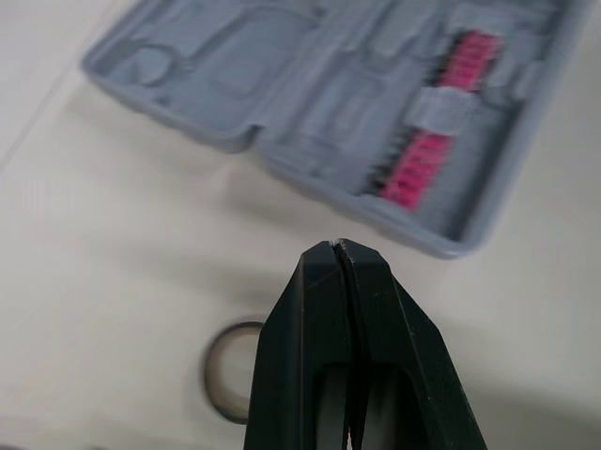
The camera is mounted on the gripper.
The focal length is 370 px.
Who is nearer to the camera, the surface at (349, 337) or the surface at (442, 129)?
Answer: The surface at (349, 337)
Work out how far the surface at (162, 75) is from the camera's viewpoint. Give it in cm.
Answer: Approximately 23.0 centimeters
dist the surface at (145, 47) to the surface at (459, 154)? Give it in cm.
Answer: Approximately 20.5 centimeters
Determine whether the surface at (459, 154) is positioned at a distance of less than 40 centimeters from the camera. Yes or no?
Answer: Yes
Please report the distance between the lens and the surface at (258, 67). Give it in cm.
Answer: Approximately 22.7 centimeters
